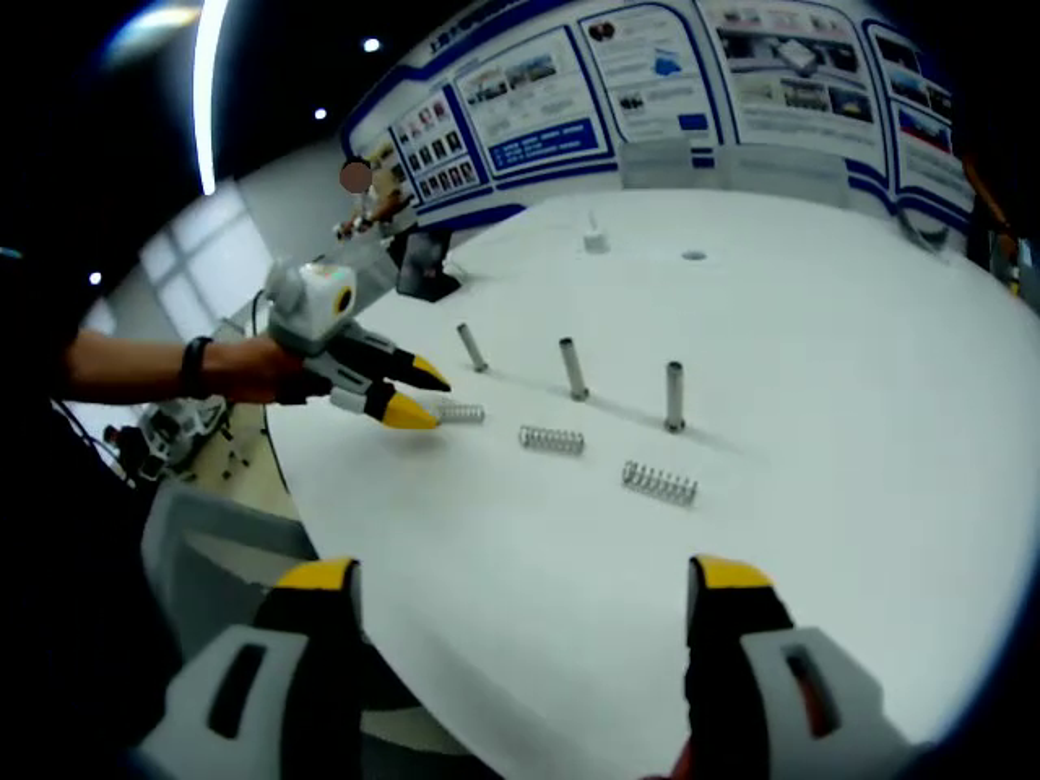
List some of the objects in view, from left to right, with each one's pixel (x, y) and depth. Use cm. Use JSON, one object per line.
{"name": "blue white poster board", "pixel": [436, 155], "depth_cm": 258.2}
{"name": "metal spring", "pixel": [446, 411], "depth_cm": 33.1}
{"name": "metal spring", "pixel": [563, 441], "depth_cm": 26.0}
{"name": "metal cylindrical rod", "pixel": [579, 390], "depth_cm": 29.1}
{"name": "metal spring", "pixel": [637, 476], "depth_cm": 21.9}
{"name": "metal cylindrical rod", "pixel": [675, 389], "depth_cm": 21.2}

